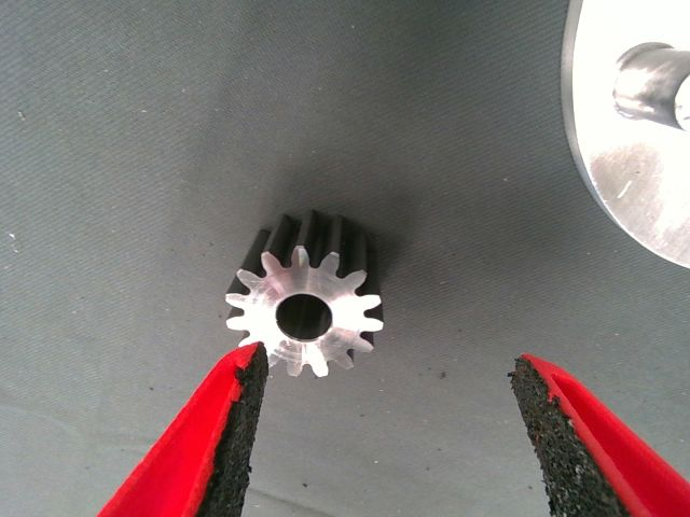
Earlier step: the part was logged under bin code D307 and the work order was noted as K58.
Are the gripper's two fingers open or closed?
The two fingers are open, with a wide gap between them.
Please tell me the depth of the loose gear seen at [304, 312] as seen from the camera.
0.116 meters.
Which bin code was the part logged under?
D307
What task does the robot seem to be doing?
Picking up a gear, probably for assembly
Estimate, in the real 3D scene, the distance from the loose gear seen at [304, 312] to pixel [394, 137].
0.053 meters.
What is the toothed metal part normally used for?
Transmitting rotation in a machine
